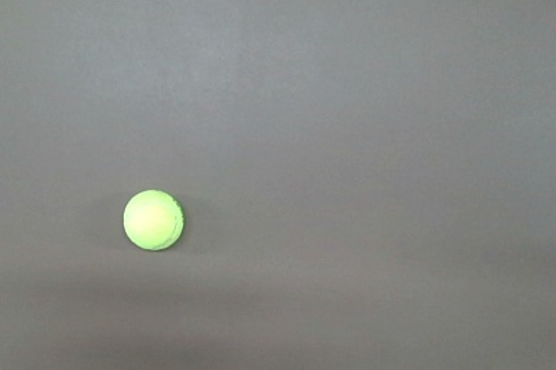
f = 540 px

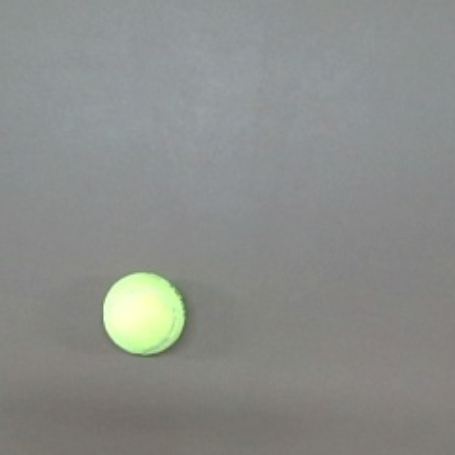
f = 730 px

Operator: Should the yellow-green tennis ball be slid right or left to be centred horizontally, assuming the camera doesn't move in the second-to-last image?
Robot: right
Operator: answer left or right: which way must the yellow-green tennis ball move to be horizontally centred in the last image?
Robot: right
